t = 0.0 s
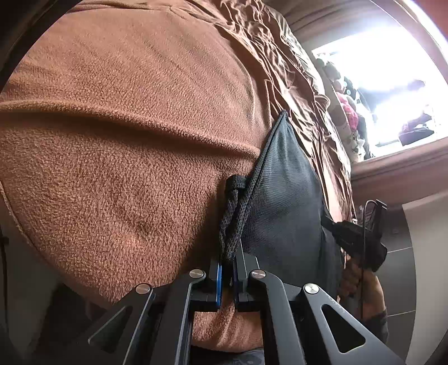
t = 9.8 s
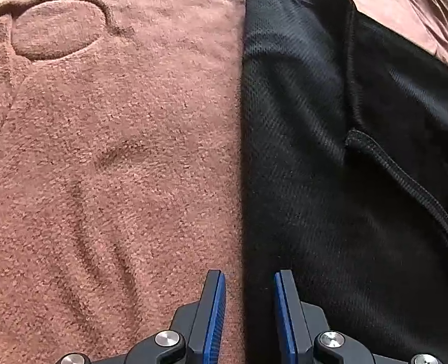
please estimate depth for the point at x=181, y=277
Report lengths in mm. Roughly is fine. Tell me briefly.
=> Around 115mm.
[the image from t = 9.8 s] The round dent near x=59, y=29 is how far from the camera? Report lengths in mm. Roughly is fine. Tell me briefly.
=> Roughly 136mm.
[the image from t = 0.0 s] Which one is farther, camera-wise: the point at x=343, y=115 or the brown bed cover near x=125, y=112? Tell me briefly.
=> Farther: the point at x=343, y=115
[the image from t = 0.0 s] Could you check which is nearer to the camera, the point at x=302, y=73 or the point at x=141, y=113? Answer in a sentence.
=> The point at x=141, y=113 is in front.
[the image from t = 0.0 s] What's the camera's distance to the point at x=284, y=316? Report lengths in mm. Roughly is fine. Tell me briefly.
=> 48mm, roughly.
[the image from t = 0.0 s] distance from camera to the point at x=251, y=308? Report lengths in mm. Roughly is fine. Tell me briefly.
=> 64mm.
